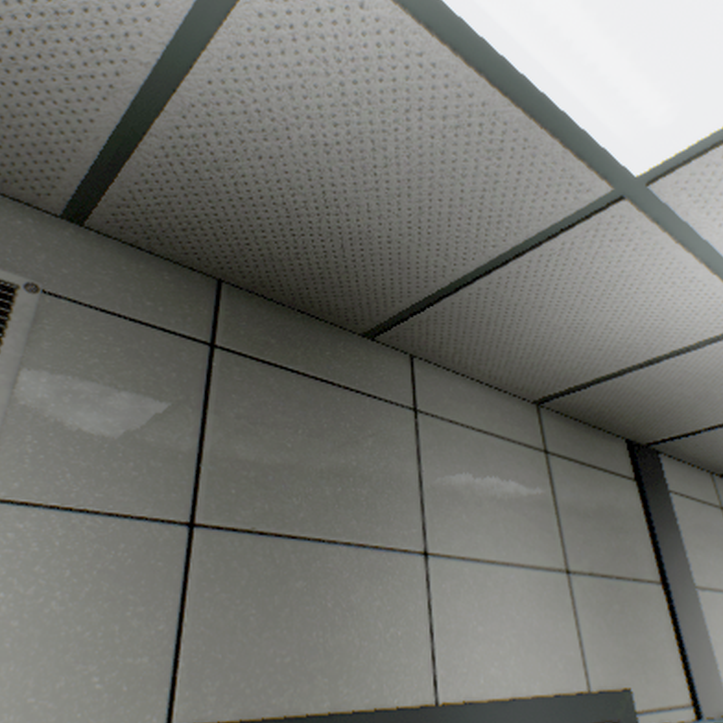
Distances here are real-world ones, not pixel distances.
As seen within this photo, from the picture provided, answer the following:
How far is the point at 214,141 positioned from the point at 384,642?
140cm

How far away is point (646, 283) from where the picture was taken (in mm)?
1802

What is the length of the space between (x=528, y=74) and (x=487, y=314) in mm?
930

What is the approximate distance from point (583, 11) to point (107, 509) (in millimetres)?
1388

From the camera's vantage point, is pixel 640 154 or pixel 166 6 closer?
pixel 166 6

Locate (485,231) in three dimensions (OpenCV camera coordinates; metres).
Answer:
(0.33, -0.35, 1.56)

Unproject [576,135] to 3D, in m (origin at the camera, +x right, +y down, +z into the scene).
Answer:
(0.48, -0.51, 1.28)

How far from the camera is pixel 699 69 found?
112cm

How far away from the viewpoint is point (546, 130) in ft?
4.14

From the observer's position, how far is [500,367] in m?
2.33

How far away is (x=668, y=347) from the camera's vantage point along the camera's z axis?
2202mm

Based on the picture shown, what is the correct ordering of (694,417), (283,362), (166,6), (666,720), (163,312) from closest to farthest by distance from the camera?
(166,6)
(163,312)
(283,362)
(666,720)
(694,417)

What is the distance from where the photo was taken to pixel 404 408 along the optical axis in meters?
2.12

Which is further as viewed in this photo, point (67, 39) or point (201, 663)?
point (201, 663)

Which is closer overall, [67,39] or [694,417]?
[67,39]

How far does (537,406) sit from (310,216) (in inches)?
65.1

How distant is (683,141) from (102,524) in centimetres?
154

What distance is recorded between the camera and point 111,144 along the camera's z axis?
1270mm

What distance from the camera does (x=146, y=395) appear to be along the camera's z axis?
1.49 m

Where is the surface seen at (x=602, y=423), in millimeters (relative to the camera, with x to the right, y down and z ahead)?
(1176, 288, 2927)

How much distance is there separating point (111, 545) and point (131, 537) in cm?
5

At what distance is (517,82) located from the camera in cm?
115

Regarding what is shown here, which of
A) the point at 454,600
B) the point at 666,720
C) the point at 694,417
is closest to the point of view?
the point at 454,600
